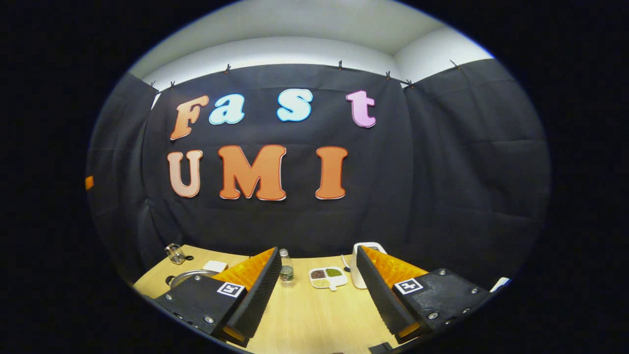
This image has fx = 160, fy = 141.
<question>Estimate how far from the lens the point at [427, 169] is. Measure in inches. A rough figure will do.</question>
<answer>30 inches or so.</answer>
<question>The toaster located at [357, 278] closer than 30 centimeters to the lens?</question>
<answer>no</answer>
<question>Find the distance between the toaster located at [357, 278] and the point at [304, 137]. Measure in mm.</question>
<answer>Close to 755 millimeters.</answer>
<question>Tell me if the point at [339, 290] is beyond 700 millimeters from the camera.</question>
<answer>no</answer>
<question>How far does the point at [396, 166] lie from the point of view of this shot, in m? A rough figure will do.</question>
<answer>About 0.85 meters from the camera.</answer>
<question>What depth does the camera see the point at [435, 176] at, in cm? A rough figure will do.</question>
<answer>72 centimeters or so.</answer>
